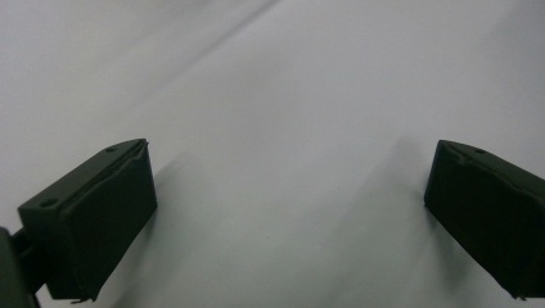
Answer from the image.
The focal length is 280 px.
Q1. So how far is the spot at (37, 48) from the spot at (5, 134), in inches?
A1. 1.7 in

Q2. From the spot at (426, 236), how far is the spot at (248, 267), in inches?
A2. 2.4 in

Q3. Depth of the spot at (37, 48) minus depth of the spot at (381, 209), in inches?
A3. 1.1 in

Q4. Depth to the spot at (303, 59), please. In inches, please.
A4. 4.9 in

Q5. Depth of the spot at (248, 267) from the viewer, in inches?
A5. 3.5 in

